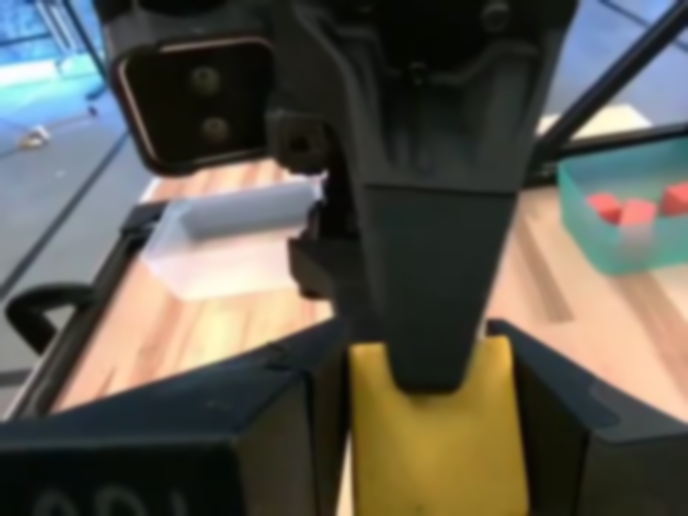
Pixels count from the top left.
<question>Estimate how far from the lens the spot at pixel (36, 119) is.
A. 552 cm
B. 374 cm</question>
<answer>B. 374 cm</answer>
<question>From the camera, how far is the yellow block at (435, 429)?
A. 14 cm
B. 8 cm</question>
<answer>B. 8 cm</answer>
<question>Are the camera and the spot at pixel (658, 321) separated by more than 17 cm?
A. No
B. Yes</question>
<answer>B. Yes</answer>
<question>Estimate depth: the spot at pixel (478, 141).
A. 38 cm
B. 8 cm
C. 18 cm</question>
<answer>B. 8 cm</answer>
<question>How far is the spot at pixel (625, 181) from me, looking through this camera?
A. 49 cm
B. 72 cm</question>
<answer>A. 49 cm</answer>
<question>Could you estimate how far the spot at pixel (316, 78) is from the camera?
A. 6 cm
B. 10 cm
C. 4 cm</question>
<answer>B. 10 cm</answer>
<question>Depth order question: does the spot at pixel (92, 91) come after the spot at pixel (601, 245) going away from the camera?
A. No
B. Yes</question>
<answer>B. Yes</answer>
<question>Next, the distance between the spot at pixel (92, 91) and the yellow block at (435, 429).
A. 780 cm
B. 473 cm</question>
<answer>B. 473 cm</answer>
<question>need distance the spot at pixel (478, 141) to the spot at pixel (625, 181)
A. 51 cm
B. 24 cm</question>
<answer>A. 51 cm</answer>
